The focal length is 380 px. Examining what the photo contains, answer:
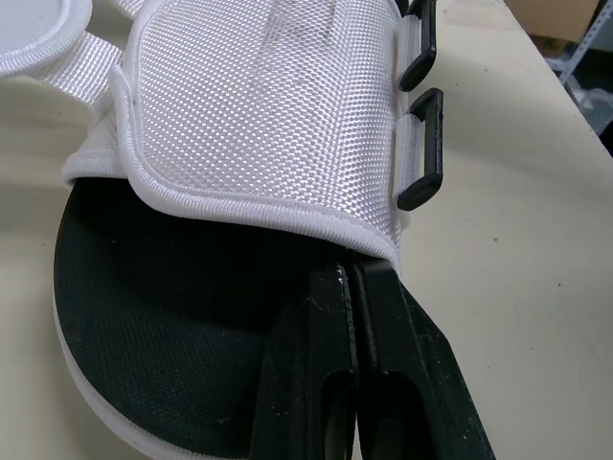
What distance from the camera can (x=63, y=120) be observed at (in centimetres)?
16.3

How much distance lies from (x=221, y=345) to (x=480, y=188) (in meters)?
0.132

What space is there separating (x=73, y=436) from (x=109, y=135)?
75 millimetres

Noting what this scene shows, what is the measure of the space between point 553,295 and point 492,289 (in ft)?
0.075

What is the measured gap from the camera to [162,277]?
97 millimetres

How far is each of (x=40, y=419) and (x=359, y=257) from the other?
8.6cm

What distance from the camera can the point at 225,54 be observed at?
102 mm

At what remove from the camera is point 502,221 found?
15.5 centimetres

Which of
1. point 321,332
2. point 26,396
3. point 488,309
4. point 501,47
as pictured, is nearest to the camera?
point 321,332

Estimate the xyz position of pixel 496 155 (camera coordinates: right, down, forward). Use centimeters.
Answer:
(9.2, -3.6, 18.2)

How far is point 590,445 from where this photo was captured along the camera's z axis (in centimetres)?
10.5

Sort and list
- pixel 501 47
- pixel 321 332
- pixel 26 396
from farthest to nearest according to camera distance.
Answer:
pixel 501 47 > pixel 26 396 > pixel 321 332

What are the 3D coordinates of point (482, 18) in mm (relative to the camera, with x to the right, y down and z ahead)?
(137, -166, 293)

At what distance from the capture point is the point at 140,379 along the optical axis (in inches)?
3.28

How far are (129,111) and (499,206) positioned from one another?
0.471ft

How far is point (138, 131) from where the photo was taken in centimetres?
9.4

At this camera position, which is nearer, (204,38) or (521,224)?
(204,38)

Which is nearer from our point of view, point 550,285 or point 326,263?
point 326,263

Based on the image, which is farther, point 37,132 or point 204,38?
point 37,132

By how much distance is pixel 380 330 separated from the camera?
6.3 cm

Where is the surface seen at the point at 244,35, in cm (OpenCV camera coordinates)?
(-1.7, -5.4, 10.5)

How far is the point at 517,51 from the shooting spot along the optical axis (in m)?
0.263

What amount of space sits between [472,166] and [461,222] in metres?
0.038
